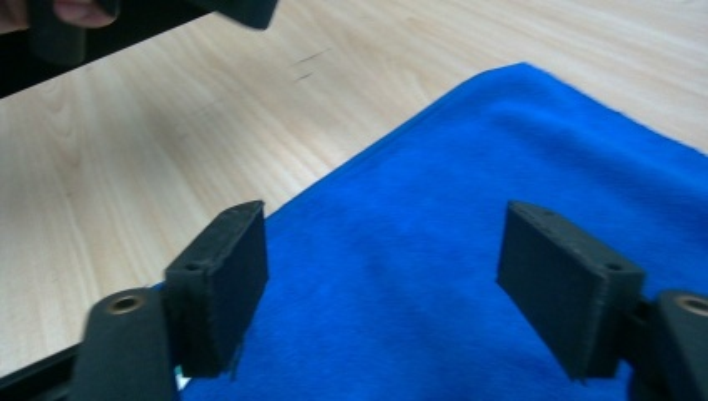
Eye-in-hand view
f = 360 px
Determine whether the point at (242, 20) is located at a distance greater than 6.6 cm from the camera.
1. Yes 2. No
1.
